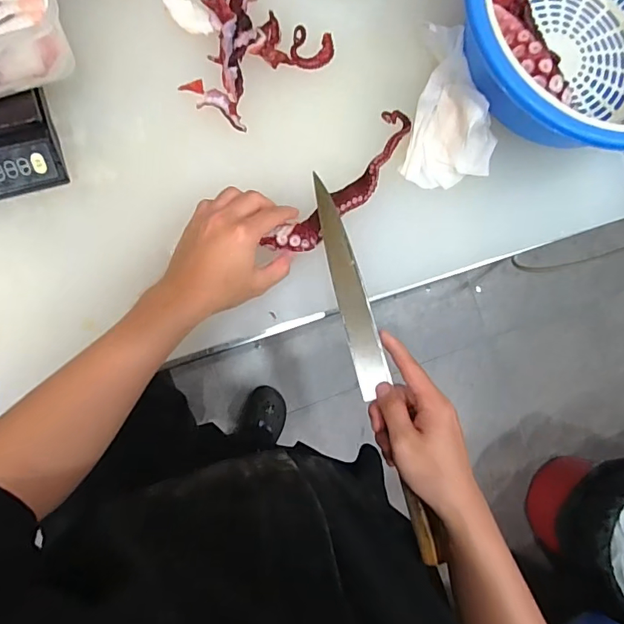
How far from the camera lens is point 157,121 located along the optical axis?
18.45 inches

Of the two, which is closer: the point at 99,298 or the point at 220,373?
the point at 99,298

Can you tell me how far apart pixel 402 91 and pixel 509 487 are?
1.32 meters

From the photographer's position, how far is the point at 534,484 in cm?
142.1

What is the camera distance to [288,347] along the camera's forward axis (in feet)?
4.35

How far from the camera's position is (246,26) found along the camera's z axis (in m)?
0.48

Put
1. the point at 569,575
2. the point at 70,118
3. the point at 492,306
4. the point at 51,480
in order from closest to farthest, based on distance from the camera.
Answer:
1. the point at 51,480
2. the point at 70,118
3. the point at 569,575
4. the point at 492,306

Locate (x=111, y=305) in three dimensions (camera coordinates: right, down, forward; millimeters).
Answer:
(-199, -8, 464)

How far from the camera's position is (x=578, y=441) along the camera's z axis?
1.48 metres

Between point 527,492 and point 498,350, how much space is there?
43.2cm

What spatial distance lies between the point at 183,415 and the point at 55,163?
72.4cm

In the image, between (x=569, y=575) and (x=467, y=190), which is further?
(x=569, y=575)

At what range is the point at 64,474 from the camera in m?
0.33

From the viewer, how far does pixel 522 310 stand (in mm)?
1430

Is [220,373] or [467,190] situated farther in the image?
[220,373]

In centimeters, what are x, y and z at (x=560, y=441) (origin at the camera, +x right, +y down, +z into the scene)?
(75.0, 38.3, 140.5)

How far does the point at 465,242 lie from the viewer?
0.54 metres

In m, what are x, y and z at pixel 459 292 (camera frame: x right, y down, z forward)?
(0.448, -0.065, 1.392)

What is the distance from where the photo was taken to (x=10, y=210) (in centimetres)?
44.1

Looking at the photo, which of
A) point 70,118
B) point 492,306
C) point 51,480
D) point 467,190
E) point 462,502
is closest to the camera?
point 51,480

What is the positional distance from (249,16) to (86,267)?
0.31 meters

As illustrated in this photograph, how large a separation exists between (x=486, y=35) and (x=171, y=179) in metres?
0.33

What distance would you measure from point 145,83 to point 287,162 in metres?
0.17
